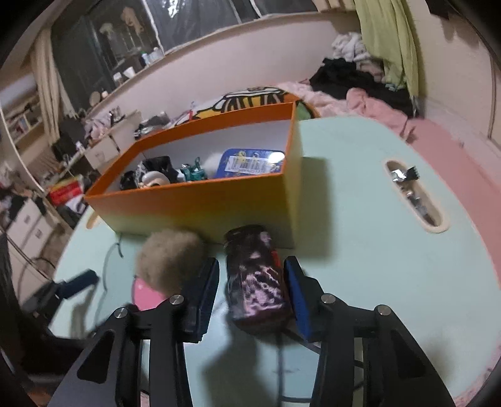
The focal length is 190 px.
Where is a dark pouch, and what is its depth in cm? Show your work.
Pixel: (255, 282)
Edge pixels: (225, 287), (282, 273)
Size in the image = √((282 − 225)² + (287 − 273)²) = 59 px
Actual size ≈ 3.0 cm
Depth = focal length × actual size / size in the image = 190 × 3.0 / 59 = 9.7 cm
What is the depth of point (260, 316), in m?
0.080
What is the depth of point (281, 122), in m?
0.190
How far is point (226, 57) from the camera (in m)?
1.001
